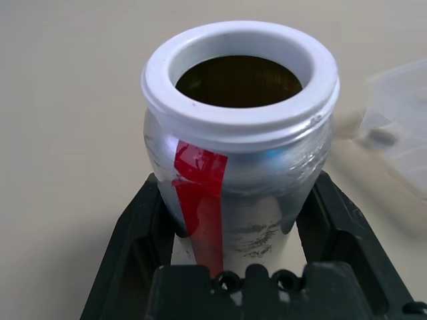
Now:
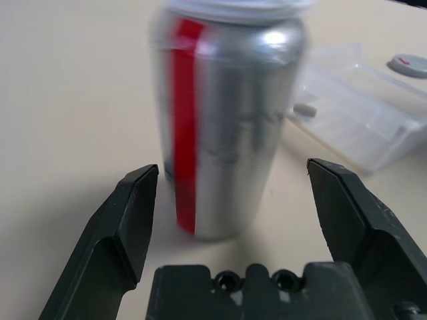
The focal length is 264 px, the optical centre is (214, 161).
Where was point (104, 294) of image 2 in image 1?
on the gripper
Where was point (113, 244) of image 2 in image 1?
on the gripper
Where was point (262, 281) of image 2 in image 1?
on the gripper
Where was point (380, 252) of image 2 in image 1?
on the gripper
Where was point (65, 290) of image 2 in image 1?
on the gripper
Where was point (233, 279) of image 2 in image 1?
on the gripper
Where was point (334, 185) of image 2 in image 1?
on the gripper
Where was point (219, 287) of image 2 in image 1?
on the gripper
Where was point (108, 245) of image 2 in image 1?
on the gripper
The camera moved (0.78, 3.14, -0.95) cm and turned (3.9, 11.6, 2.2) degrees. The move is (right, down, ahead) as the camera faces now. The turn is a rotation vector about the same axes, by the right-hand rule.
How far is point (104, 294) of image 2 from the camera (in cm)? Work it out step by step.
In image 1: it moves with the camera, so can't triangulate
Depth ≈ 7.5 cm
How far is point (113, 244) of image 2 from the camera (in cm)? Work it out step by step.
In image 1: it moves with the camera, so can't triangulate
Depth ≈ 7.7 cm
